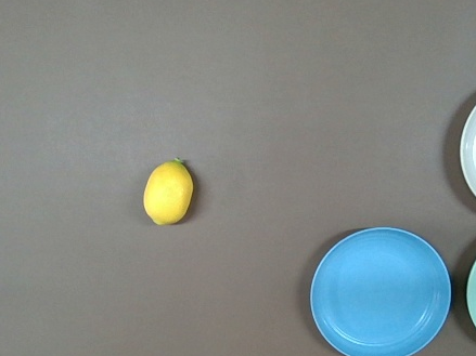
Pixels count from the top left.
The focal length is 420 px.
> Which of the two, the lemon or the blue plate at (380, 299), is wider in reality?
the blue plate
> Which way across the photo must the blue plate at (380, 299) be dragged so that it reaches the lemon? Answer right or left.
left
> Relative to the photo, should the lemon be pushed down or up so it arrives at the blue plate at (380, 299)?
down
